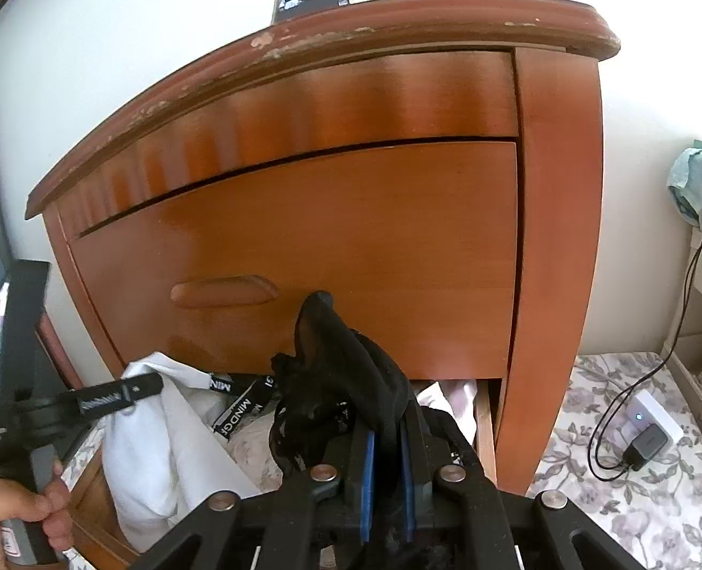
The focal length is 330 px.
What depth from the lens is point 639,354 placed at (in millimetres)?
482

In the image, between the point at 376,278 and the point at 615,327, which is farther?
the point at 615,327

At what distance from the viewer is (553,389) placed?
7.48 inches

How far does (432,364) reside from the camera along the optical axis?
20.4cm

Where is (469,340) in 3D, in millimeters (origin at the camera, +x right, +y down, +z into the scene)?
(72, 33, 190)

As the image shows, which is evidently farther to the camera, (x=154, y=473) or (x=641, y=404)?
(x=641, y=404)

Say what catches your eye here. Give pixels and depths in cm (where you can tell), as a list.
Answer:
- floral mat [644,506]
- brown wooden nightstand [322,244]: 18.4 cm
- black-and-white waistband [240,404]: 25.3 cm
- white underwear [146,452]

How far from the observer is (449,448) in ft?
0.298

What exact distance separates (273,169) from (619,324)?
2.248 ft

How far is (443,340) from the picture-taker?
0.637ft

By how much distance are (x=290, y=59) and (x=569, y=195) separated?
0.150 m

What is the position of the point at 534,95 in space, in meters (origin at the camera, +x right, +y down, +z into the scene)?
(0.083, -0.094, 0.120)

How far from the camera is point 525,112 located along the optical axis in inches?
4.93

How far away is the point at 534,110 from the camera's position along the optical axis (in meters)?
0.123

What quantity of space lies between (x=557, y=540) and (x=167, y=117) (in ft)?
0.812

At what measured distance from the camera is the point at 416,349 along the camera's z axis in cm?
20.2

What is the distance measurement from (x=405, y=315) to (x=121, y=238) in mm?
231

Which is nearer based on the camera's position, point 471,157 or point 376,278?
point 471,157
